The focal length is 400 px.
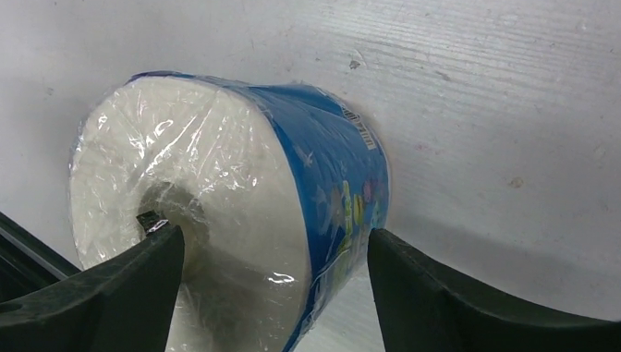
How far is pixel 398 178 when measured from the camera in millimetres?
206

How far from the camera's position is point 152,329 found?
0.109 meters

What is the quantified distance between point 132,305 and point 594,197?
0.593 ft

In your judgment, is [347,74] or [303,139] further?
[347,74]

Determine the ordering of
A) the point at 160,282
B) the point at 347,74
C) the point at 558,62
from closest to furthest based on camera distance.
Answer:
the point at 160,282 < the point at 558,62 < the point at 347,74

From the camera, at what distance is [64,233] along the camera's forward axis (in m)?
0.327

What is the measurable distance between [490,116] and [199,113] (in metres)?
0.130

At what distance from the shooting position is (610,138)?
168mm

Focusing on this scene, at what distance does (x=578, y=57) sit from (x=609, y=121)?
28 millimetres

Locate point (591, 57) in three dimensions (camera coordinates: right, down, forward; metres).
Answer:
(0.112, -0.047, 0.167)

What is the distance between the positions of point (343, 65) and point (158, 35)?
0.130m

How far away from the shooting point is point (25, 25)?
0.314 m

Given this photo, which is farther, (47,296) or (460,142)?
(460,142)

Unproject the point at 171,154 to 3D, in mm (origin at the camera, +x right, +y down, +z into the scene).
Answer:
(-46, -7, 131)

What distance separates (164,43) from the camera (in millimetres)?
256

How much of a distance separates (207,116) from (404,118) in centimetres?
11.0

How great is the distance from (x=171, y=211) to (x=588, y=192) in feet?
0.551

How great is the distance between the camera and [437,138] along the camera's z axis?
19.5cm

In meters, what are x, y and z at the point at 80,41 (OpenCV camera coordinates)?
(-0.172, -0.101, 0.288)

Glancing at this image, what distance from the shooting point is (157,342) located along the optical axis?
11.4 centimetres

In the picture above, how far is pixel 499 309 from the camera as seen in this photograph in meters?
0.075

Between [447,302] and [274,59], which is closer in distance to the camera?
[447,302]

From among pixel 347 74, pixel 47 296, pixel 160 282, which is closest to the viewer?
pixel 47 296
